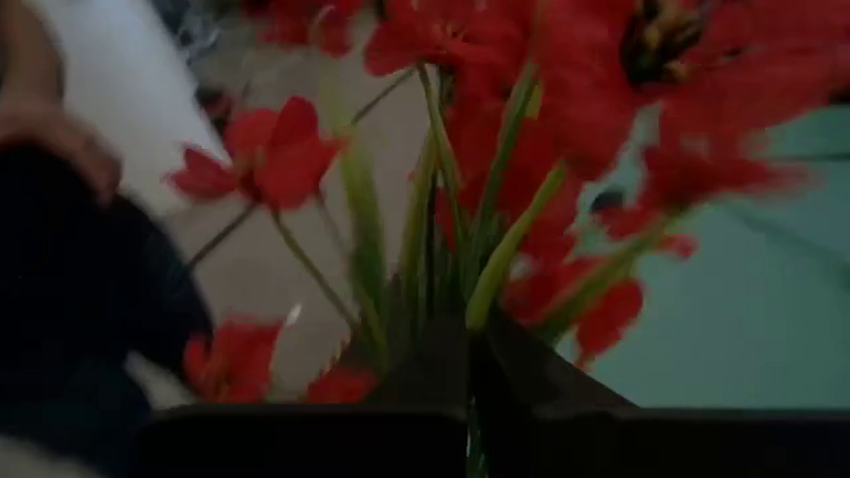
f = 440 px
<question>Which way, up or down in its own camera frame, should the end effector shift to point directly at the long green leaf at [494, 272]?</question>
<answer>Up.</answer>
